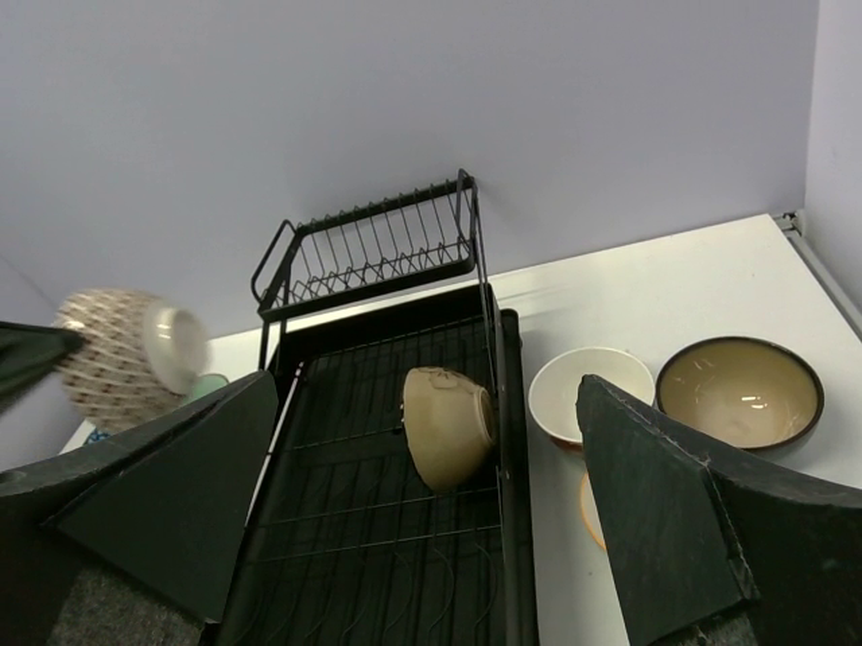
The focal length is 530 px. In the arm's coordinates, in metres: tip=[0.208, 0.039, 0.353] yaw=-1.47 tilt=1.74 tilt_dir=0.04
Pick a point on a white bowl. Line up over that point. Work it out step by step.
White bowl: at (552, 397)
Where the gripper would land: below the picture
Gap right in the picture ≈ 0.004 m
Gap up in the picture ≈ 0.255 m
Picture right, in the arm's axes = (cos(yaw), sin(yaw)) = (cos(-1.47), sin(-1.47)) = (0.101, -0.995)
Picture up, in the arm's axes = (-sin(yaw), cos(yaw)) = (0.995, 0.101)
Move = gap right · picture right + gap up · picture up = 0.004 · (0.101, -0.995) + 0.255 · (0.995, 0.101) = (0.254, 0.022) m
Target = tip + move = (0.208, 0.039) + (0.254, 0.022) = (0.462, 0.061) m
Distance to move = √(0.254² + 0.022²) = 0.255 m
Lined up before moving (within 0.02 m)? 0.255 ≥ 0.02, so no
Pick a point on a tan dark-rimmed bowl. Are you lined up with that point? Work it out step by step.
Tan dark-rimmed bowl: at (746, 390)
Where the gripper would land: below the picture
Gap right in the picture ≈ 0.172 m
Gap up in the picture ≈ 0.219 m
Picture right, in the arm's axes = (cos(yaw), sin(yaw)) = (cos(-1.47), sin(-1.47)) = (0.101, -0.995)
Picture up, in the arm's axes = (-sin(yaw), cos(yaw)) = (0.995, 0.101)
Move = gap right · picture right + gap up · picture up = 0.172 · (0.101, -0.995) + 0.219 · (0.995, 0.101) = (0.235, -0.149) m
Target = tip + move = (0.208, 0.039) + (0.235, -0.149) = (0.443, -0.110) m
Distance to move = √(0.235² + (-0.149)²) = 0.278 m
Lined up (within 0.02 m)? 0.278 ≥ 0.02, so no
